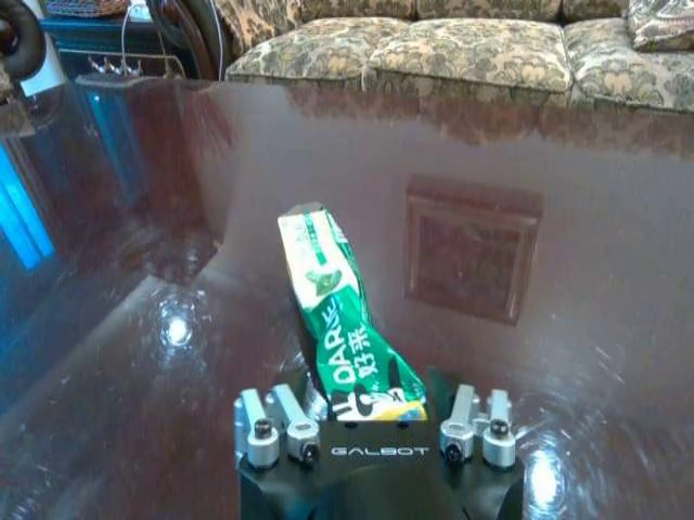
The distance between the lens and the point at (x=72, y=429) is 26 centimeters.
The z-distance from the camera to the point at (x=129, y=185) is 52 centimeters.
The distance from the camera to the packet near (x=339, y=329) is 24 centimeters.
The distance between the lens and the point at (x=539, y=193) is 44 centimeters.
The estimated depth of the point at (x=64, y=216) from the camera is 47 centimeters.
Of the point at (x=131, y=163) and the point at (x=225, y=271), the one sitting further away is the point at (x=131, y=163).
